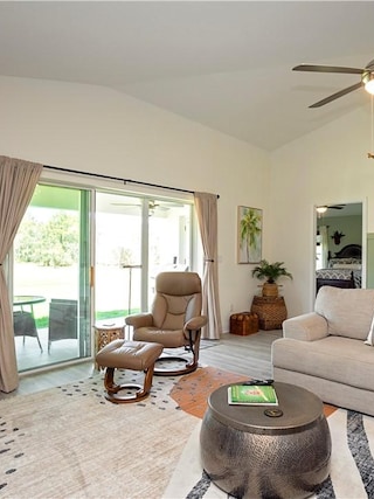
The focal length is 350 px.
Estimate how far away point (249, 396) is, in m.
2.020
